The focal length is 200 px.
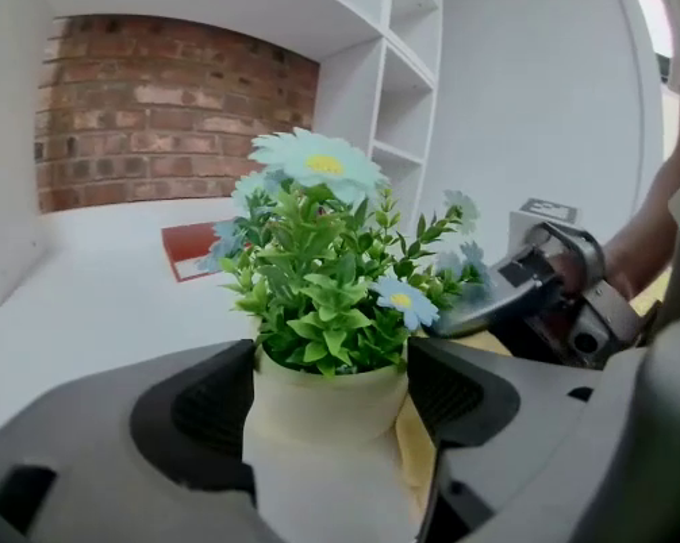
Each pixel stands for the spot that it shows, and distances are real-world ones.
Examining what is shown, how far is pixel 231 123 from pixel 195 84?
143 mm

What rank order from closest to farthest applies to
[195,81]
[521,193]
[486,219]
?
1. [195,81]
2. [521,193]
3. [486,219]

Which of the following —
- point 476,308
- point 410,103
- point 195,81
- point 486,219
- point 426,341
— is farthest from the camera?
point 486,219

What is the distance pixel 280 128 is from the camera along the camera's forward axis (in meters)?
0.517

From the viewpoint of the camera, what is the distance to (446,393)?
0.206ft

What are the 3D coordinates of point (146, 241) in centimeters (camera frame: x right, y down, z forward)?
(-40.4, -5.0, 32.5)

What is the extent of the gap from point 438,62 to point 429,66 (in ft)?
0.121

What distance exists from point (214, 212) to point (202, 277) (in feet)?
0.754

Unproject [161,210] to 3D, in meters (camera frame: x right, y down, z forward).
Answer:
(-0.400, -0.125, 0.353)

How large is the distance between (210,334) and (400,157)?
1.917 ft

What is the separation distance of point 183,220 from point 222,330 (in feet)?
1.101

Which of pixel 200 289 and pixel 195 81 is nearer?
pixel 200 289

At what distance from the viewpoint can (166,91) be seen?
0.274 meters

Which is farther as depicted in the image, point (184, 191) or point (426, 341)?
point (184, 191)

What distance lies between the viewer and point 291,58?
0.410m

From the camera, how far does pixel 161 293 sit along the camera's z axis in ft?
0.755

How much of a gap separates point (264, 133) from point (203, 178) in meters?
0.222

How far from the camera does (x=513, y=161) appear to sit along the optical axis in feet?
1.944

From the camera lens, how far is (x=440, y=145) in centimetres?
76.8

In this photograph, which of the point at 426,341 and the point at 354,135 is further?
the point at 354,135

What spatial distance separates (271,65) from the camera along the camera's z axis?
0.390 meters

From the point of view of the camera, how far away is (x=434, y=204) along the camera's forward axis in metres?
0.884

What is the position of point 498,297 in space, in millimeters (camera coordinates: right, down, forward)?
(99, 19, 112)
